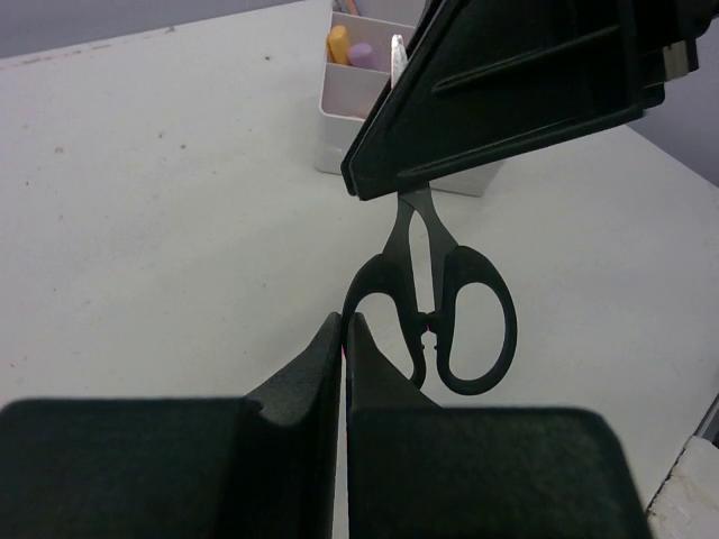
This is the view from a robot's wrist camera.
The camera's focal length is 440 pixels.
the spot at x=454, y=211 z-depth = 44.8 centimetres
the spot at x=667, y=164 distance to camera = 57.0 centimetres
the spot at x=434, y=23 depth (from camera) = 11.6 centimetres
